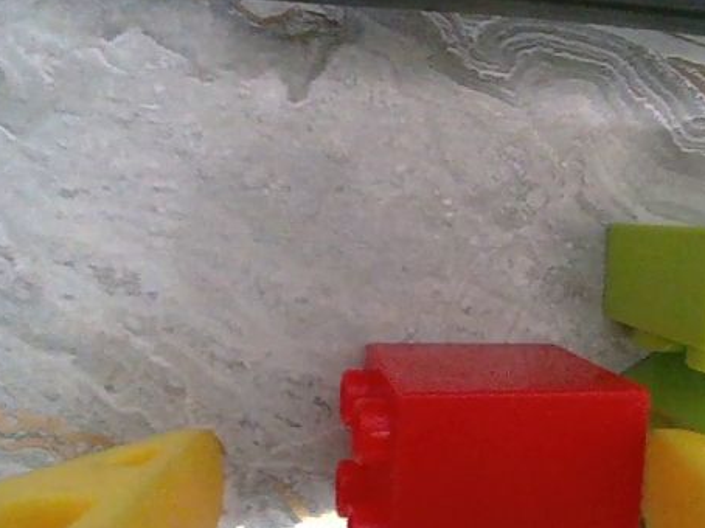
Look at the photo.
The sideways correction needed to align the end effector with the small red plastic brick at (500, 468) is 0.01 m right.
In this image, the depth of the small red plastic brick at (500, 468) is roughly 0.08 m.
